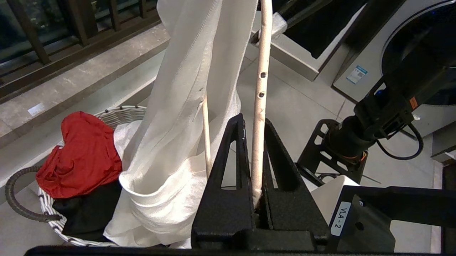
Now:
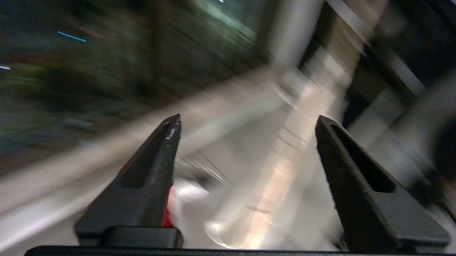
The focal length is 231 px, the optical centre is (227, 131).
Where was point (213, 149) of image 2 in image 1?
hidden
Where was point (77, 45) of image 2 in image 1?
out of view
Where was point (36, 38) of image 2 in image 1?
out of view
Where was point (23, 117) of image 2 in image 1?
out of view
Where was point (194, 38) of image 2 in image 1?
out of view
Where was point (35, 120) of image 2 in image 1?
out of view
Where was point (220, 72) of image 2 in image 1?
out of view
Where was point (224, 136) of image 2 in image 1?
hidden
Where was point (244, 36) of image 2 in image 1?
out of view
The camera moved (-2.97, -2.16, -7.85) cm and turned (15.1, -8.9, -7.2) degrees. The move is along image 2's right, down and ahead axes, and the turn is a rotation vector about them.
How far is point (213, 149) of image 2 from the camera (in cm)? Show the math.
In image 1: hidden, so can't triangulate
Depth by eye ≈ 128.6 cm
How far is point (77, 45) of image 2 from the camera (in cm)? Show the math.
In image 1: out of view, so can't triangulate
Depth by eye ≈ 63.1 cm
